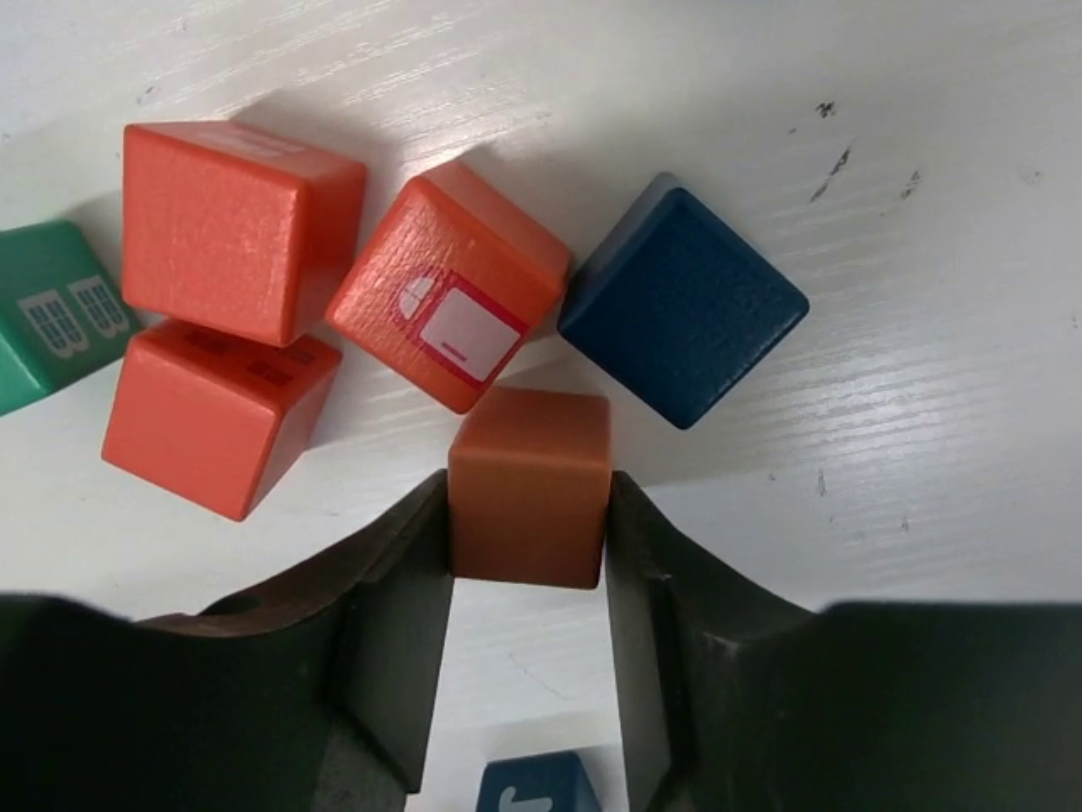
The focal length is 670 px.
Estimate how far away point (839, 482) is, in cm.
14.8
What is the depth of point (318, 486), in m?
0.16
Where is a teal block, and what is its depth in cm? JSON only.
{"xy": [51, 313], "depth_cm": 12.5}
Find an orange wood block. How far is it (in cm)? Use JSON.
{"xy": [528, 486], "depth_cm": 11.9}
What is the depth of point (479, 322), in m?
0.10
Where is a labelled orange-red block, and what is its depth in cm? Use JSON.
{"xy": [453, 285], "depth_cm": 10.3}
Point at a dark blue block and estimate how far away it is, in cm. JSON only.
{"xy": [683, 301], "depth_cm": 10.3}
